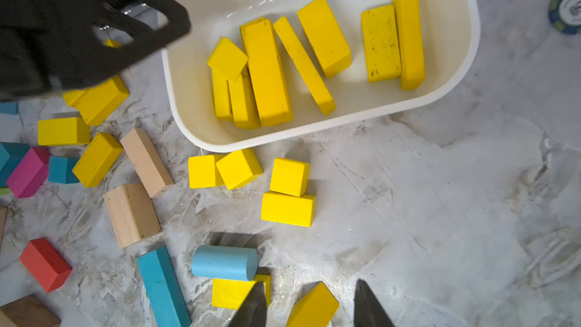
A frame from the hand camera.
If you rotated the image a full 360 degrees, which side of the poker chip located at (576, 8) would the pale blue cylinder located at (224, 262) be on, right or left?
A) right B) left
B) left

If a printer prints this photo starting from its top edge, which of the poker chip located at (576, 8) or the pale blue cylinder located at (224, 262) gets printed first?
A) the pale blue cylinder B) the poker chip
B) the poker chip

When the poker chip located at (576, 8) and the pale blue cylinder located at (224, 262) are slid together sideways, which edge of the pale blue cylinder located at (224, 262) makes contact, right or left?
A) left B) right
B) right

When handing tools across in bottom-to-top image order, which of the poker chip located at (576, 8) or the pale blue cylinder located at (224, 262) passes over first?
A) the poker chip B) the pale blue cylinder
B) the pale blue cylinder

